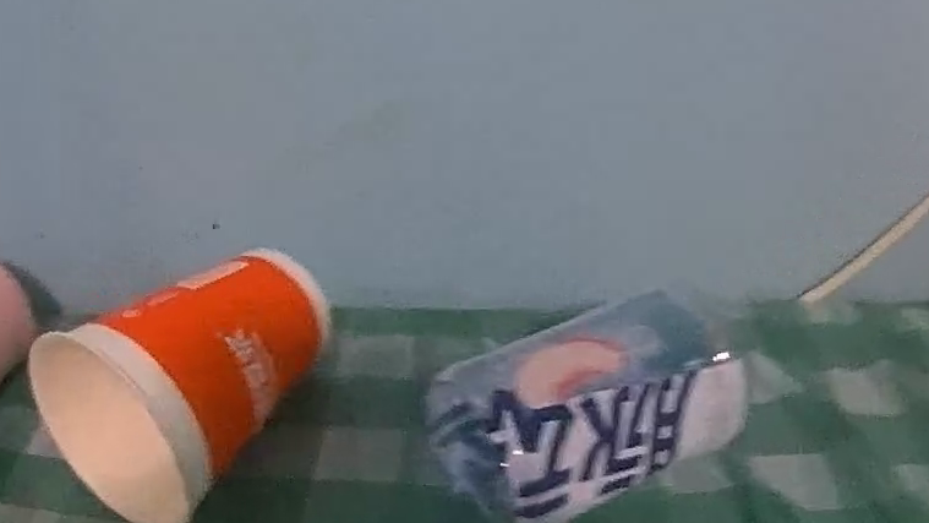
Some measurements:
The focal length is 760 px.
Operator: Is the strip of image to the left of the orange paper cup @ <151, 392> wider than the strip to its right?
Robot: no
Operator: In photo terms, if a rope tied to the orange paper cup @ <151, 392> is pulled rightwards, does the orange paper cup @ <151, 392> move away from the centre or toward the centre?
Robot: toward the centre
